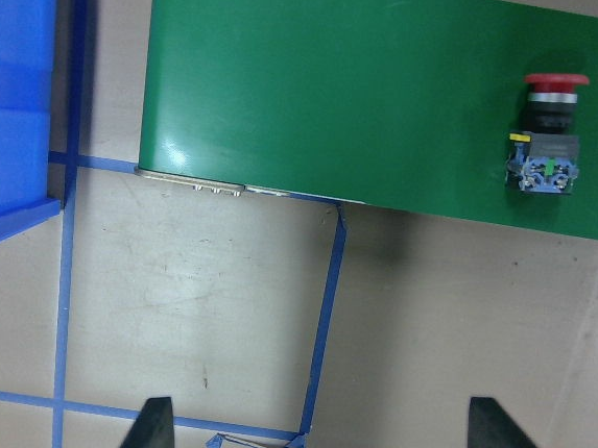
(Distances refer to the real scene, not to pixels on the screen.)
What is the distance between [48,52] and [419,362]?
1.368ft

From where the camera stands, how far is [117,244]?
430 millimetres

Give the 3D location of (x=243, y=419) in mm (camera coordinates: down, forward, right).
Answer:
(193, 471, -54)

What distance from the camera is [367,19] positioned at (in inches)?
12.83

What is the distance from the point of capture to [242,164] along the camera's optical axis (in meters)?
0.34

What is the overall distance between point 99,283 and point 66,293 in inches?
1.30

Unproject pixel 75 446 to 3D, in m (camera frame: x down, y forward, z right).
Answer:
(0.224, 0.476, -0.224)

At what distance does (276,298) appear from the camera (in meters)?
0.44

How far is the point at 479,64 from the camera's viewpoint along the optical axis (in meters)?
0.33

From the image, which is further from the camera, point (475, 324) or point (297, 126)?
point (475, 324)

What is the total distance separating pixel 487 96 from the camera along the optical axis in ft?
1.11

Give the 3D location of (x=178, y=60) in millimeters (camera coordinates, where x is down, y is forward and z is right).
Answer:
(-111, 328, -82)

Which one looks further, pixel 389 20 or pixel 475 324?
pixel 475 324

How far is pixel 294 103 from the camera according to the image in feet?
1.10

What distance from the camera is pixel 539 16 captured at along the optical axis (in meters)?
0.33

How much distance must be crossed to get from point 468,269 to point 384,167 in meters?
0.15

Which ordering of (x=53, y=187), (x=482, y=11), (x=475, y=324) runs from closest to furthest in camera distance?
(x=482, y=11) < (x=53, y=187) < (x=475, y=324)

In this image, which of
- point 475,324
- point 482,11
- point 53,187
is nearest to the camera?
point 482,11

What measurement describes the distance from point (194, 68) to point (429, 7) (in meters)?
0.16

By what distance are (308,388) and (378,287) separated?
0.398 ft

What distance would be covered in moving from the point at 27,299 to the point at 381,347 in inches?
13.10

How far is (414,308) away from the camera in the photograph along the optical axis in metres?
0.45

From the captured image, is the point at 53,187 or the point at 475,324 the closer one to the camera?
the point at 53,187
